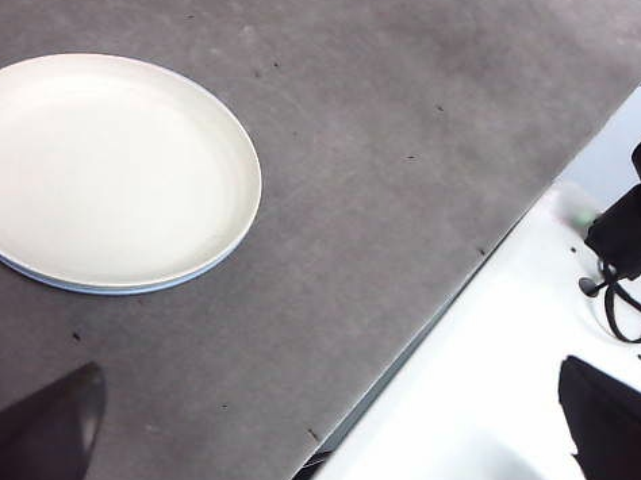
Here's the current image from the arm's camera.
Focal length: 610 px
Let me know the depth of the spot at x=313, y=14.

615 mm

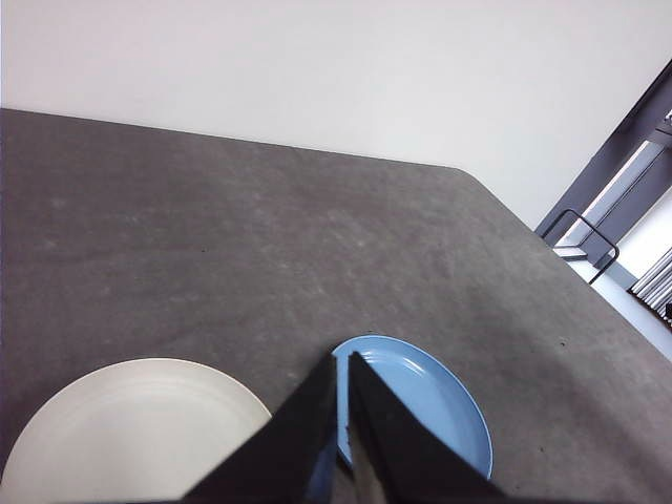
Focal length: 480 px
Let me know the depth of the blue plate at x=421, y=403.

546 mm

